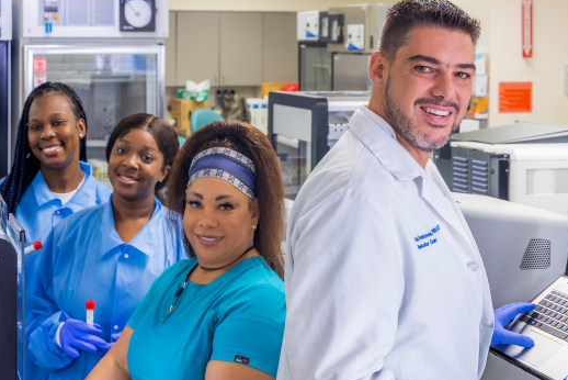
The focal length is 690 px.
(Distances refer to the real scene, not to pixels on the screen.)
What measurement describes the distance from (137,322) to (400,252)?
690 mm

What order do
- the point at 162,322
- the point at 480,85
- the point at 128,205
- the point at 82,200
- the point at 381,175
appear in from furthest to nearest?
the point at 480,85, the point at 82,200, the point at 128,205, the point at 162,322, the point at 381,175

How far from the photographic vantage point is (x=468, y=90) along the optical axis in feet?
3.98

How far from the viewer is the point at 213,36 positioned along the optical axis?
891 centimetres

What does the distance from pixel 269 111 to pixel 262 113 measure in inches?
159

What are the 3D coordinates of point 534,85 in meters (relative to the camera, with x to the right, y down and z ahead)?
(1.55, -0.65, 4.27)

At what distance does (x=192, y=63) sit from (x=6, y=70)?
550 centimetres

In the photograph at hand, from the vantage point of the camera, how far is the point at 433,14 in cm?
116

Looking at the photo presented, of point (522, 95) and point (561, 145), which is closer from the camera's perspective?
point (561, 145)

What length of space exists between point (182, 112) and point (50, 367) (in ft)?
21.4

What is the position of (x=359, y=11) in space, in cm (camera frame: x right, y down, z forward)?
(53, -125, 485)

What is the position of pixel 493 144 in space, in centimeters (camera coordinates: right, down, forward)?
(66, -14, 216)

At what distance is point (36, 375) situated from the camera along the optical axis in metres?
2.01

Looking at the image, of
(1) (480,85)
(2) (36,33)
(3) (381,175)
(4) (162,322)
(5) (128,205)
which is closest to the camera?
(3) (381,175)

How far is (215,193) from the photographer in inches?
53.6

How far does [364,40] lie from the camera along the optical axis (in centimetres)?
478

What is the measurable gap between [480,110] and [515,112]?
242 millimetres

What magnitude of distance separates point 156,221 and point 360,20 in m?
3.19

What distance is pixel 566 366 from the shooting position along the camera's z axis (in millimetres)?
1396

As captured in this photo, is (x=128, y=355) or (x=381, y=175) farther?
(x=128, y=355)

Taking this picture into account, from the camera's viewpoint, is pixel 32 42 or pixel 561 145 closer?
pixel 561 145

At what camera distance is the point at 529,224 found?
172 cm

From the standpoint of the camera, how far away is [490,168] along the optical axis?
2.08 meters
